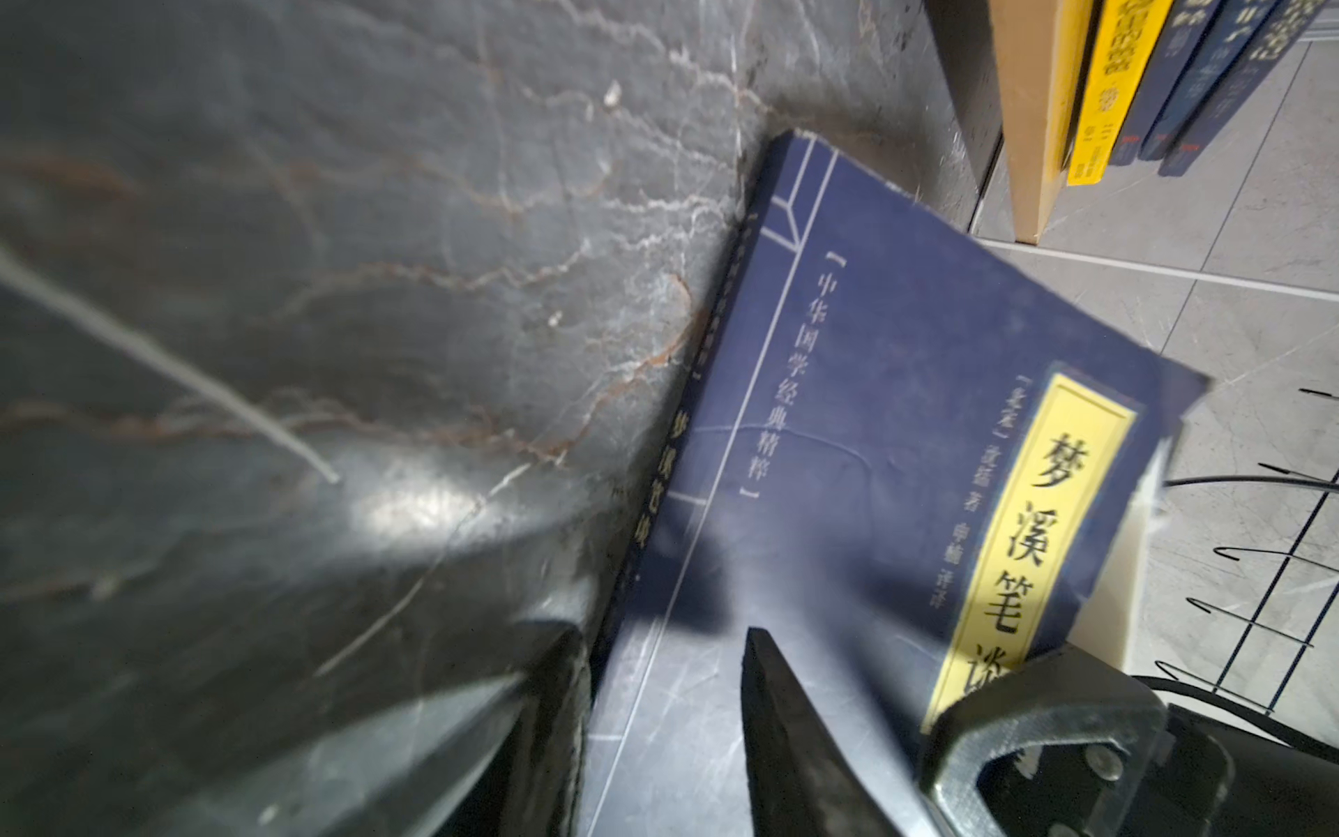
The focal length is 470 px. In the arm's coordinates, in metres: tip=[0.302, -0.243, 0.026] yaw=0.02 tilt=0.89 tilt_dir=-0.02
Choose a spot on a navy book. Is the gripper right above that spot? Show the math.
Navy book: at (918, 425)
Going straight down, the gripper lands at: (664, 668)
Error right in the picture ≈ 0.059 m
Error up in the picture ≈ 0.035 m
Picture right, in the arm's axes = (cos(yaw), sin(yaw)) = (cos(0.02), sin(0.02)) = (1.000, 0.020)
Picture up, in the arm's axes = (-sin(yaw), cos(yaw)) = (-0.020, 1.000)
Move = error right × picture right + error up × picture up = 0.059 × (1.000, 0.020) + 0.035 × (-0.020, 1.000) = (0.058, 0.036) m
Goal = tip + move = (0.302, -0.243) + (0.058, 0.036) = (0.360, -0.207) m
Distance to move = √(0.058² + 0.036²) = 0.068 m
Lined up (within 0.02 m)? 0.068 ≥ 0.02, so no
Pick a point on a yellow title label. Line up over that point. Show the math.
Yellow title label: at (1081, 425)
Going straight down, the gripper lands at: (664, 668)
Error right in the picture ≈ 0.106 m
Error up in the picture ≈ 0.025 m
Picture right, in the arm's axes = (cos(yaw), sin(yaw)) = (cos(0.02), sin(0.02)) = (1.000, 0.020)
Picture up, in the arm's axes = (-sin(yaw), cos(yaw)) = (-0.020, 1.000)
Move = error right × picture right + error up × picture up = 0.106 × (1.000, 0.020) + 0.025 × (-0.020, 1.000) = (0.105, 0.027) m
Goal = tip + move = (0.302, -0.243) + (0.105, 0.027) = (0.407, -0.216) m
Distance to move = √(0.105² + 0.027²) = 0.108 m
Lined up already (within 0.02 m)? 0.108 ≥ 0.02, so no
